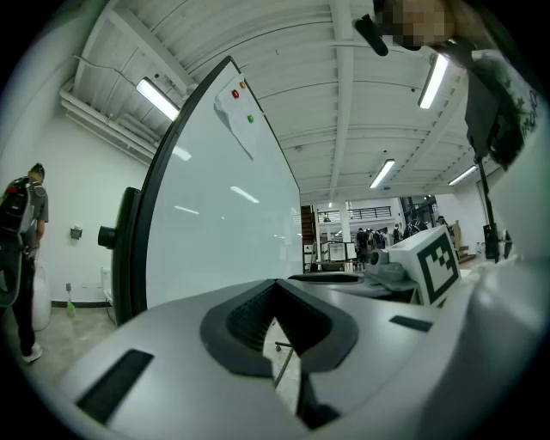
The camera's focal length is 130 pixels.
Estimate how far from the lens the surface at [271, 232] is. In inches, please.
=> Estimated at 19.3in.
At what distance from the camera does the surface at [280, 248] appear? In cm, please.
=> About 58.2cm.
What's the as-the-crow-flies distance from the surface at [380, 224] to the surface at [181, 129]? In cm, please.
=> About 569.8cm, straight-line.
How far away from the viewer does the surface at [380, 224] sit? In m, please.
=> Roughly 4.093m from the viewpoint.
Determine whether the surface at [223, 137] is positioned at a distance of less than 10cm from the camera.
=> nope
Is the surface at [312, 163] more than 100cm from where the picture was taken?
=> yep
